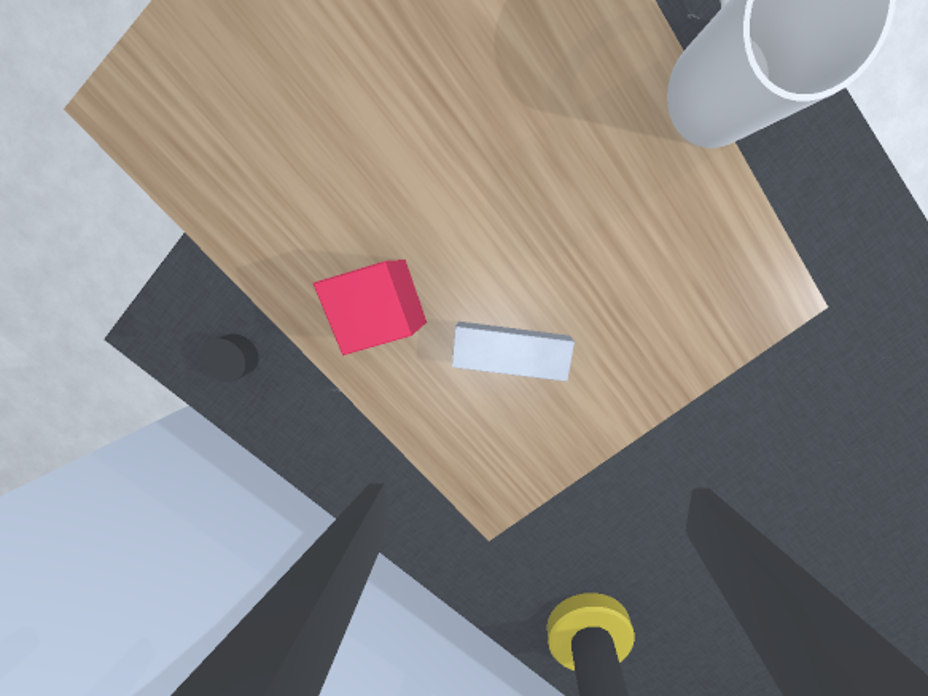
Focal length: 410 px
**Which direction, left or right, aligns the end effector with the mug?
(A) left
(B) right**
B

**How far forward must the end effector still travel before its fingertips draw level with the mug?
(A) 3.3 inches
(B) 2.0 inches
(C) 5.2 inches
(D) 8.5 inches**
D

**Point 145,56: nearer than 40 inches to the end effector's fingertips?
(A) Yes
(B) No**
A

**Which direction along each gripper axis, and how far, to get the fingertips on the block at 371,304?
(A) left: 4.1 inches, up: 1.5 inches and forward: 6.9 inches
(B) right: 4.1 inches, down: 1.5 inches and forward: 6.9 inches
(C) right: 4.1 inches, up: 1.5 inches and forward: 6.9 inches
(D) left: 4.1 inches, down: 1.5 inches and forward: 6.9 inches**
A

**Where does the mug lie vertically with respect to the gripper's line of approach, according to the wrist camera?
(A) down: 7.8 inches
(B) up: 7.8 inches**
B

